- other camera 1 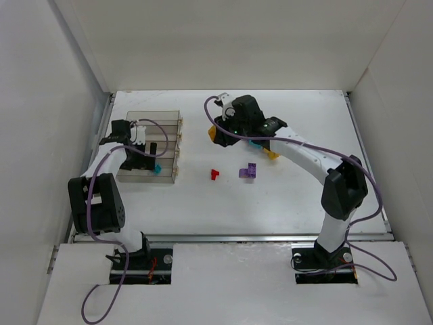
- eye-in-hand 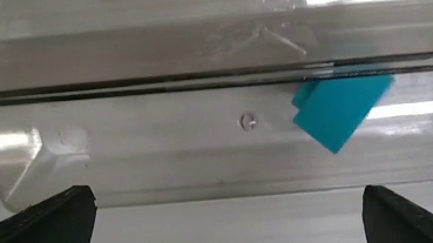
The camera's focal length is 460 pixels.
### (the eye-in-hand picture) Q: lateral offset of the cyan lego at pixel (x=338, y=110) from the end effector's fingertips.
right by 40 millimeters

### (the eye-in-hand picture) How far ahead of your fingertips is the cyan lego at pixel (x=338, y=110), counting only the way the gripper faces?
roughly 31 millimeters

